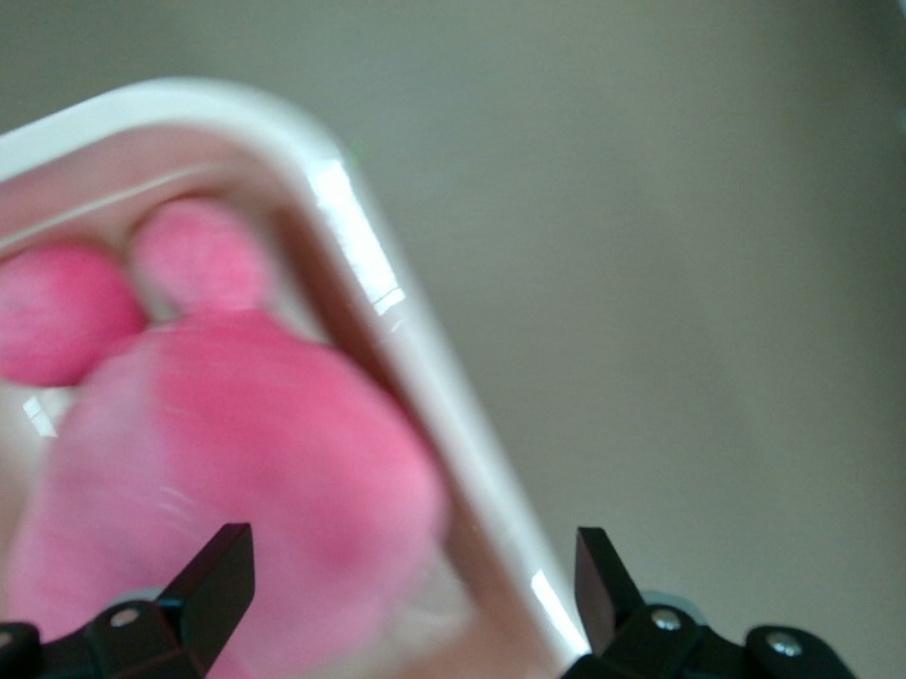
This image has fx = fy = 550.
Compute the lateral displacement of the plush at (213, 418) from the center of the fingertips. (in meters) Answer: 0.078 m left
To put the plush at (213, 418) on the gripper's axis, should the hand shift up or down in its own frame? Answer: up
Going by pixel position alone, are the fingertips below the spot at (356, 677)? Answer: no
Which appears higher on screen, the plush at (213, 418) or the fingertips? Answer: the plush at (213, 418)
